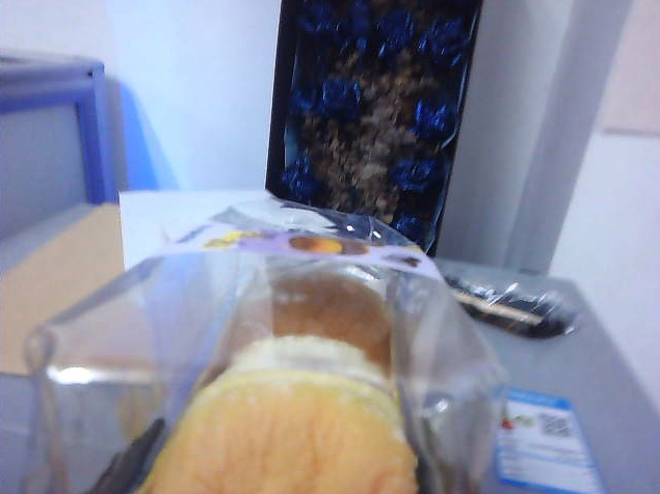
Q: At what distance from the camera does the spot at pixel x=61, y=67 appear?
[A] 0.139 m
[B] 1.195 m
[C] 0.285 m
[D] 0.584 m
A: D
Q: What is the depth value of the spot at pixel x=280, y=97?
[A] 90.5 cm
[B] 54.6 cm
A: B
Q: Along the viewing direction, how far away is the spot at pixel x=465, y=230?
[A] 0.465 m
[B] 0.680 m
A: B
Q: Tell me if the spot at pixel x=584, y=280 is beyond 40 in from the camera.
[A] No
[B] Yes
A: A
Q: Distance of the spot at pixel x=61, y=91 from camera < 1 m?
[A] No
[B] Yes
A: B
